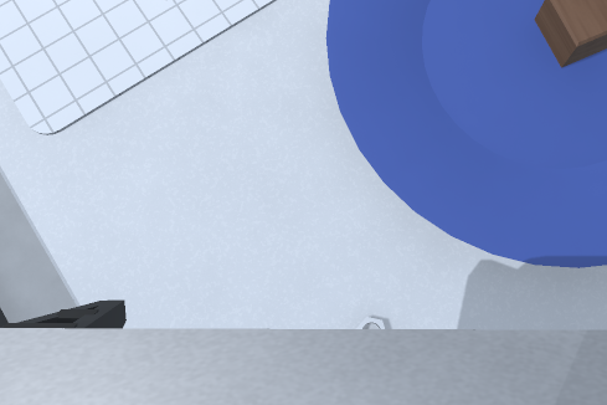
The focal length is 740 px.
In the robot's wrist image, does the tool tip move up or down to aim at the cube @ column 581, row 20?
up
In the robot's wrist image, does the tool tip move up or down to aim at the surface at column 44, row 44?
up
Give me the side offset to the cube @ column 581, row 20, measured from the fingertips. Report lengths in cm. Leave out the unit. Use signs: + is left.
-9.3
